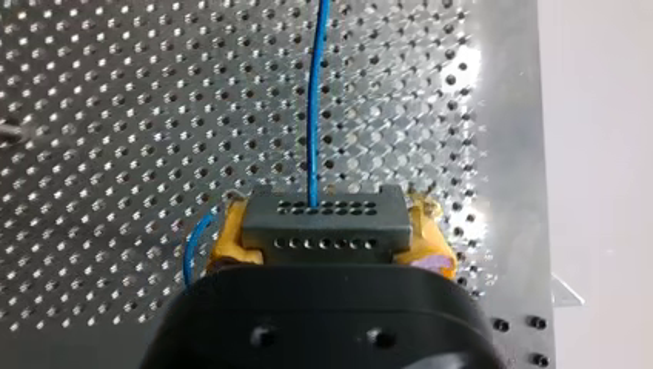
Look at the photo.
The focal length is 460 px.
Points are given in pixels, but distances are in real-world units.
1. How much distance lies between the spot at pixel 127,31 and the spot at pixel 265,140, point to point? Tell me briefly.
Approximately 13.8 cm.
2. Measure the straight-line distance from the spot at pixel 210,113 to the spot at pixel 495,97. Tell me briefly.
Close to 22.7 cm.
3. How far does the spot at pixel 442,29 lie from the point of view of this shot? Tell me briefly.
36.9 cm.
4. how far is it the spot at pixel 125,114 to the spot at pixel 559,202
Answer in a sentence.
It's about 35.3 cm.
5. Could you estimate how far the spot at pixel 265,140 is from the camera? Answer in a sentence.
It's about 36.6 cm away.
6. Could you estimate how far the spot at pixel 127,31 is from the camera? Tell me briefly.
Roughly 36.3 cm from the viewpoint.
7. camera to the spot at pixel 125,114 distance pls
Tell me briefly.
Close to 36.4 cm.
